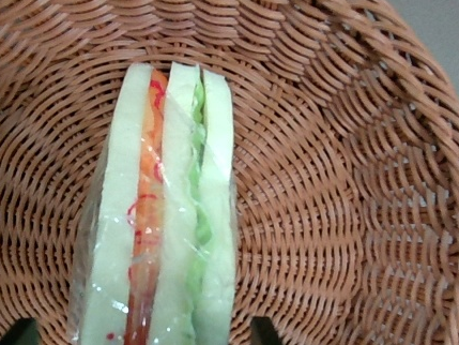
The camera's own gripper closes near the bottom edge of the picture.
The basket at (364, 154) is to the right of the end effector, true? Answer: yes
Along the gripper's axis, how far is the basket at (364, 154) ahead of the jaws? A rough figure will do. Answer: 5 cm more.
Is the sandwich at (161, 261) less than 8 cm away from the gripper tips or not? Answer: yes
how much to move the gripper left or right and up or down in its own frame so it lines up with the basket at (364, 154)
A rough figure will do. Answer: Shift 10 cm right and 7 cm up.
